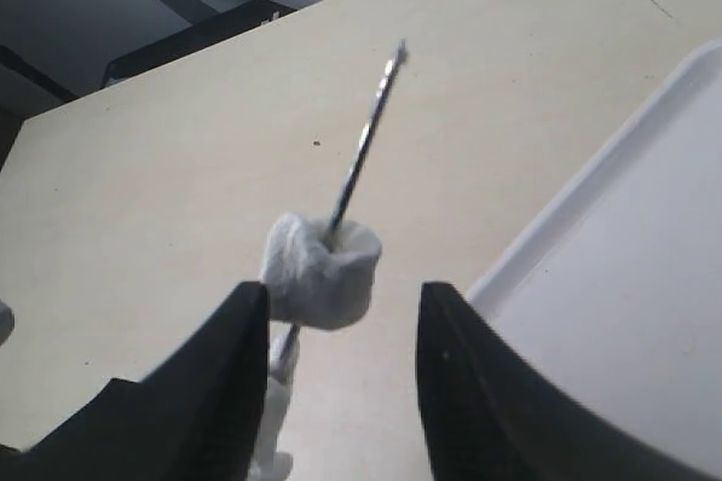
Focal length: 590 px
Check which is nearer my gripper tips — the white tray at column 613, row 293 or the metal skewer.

the white tray

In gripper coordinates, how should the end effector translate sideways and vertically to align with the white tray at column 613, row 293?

14.2 cm to the right / 10.1 cm down

